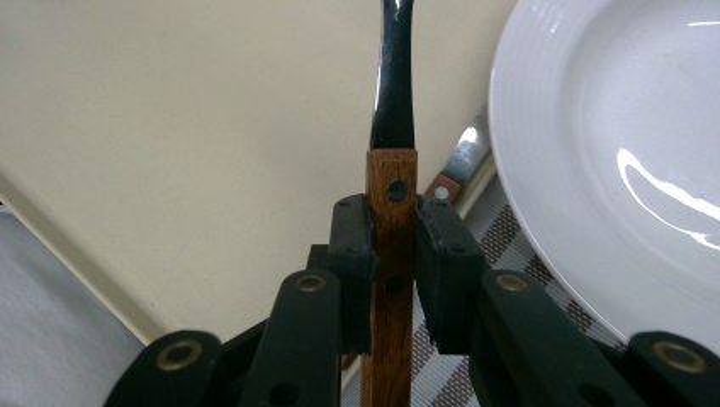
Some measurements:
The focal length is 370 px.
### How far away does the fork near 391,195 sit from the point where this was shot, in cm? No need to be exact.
9 centimetres

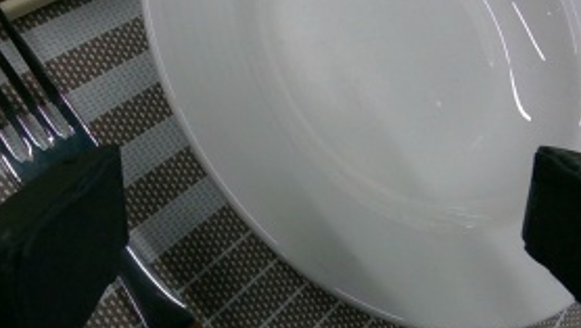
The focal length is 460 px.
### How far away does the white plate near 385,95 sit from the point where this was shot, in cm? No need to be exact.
17 centimetres

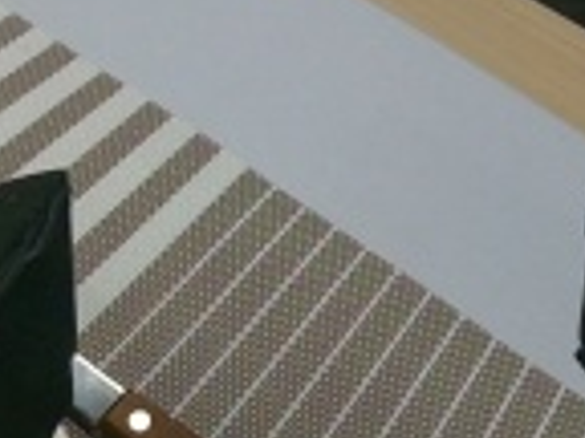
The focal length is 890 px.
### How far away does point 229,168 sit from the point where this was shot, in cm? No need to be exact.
31 centimetres

